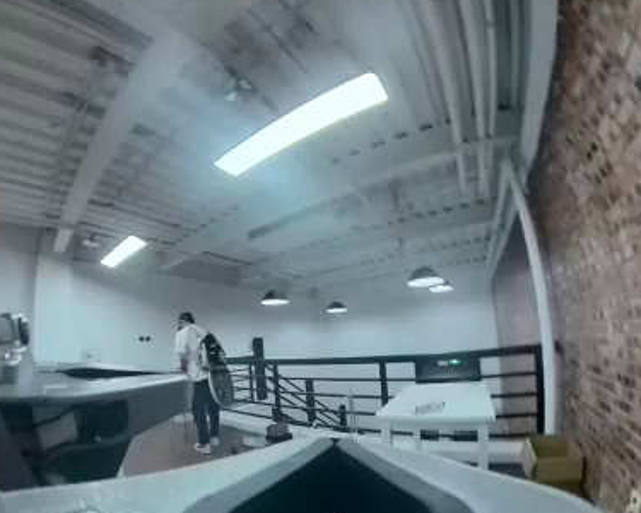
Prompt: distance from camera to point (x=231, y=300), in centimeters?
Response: It's 577.0 cm away.

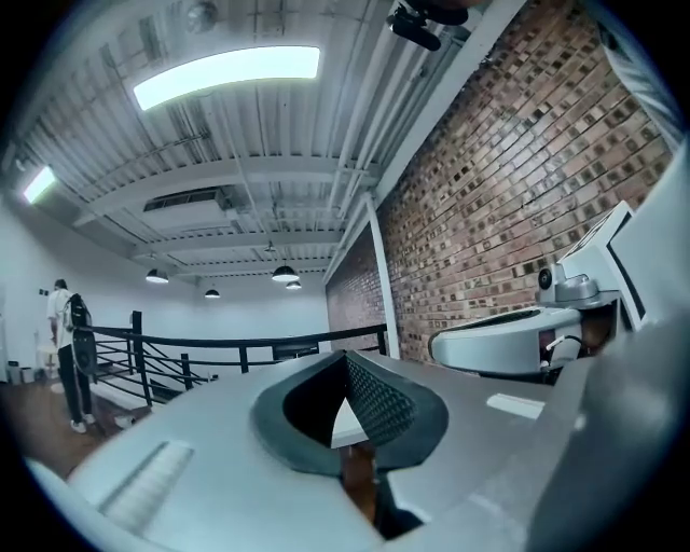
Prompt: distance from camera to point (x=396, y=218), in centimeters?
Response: It's 161.9 cm away.

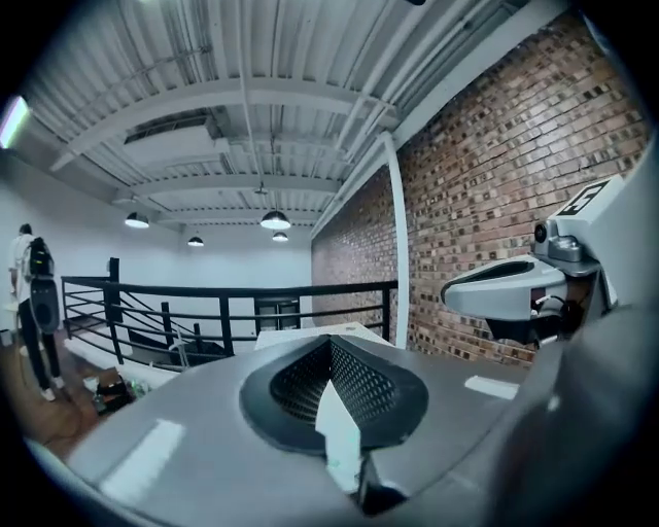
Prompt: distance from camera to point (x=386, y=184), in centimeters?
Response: It's 168.3 cm away.

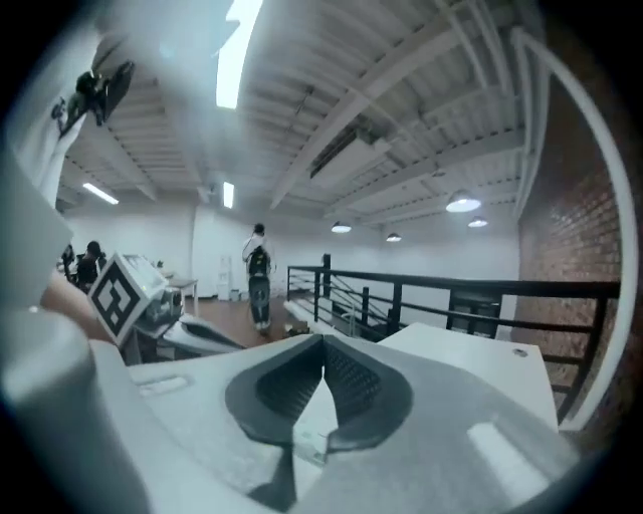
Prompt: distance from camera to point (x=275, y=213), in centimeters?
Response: It's 460.9 cm away.

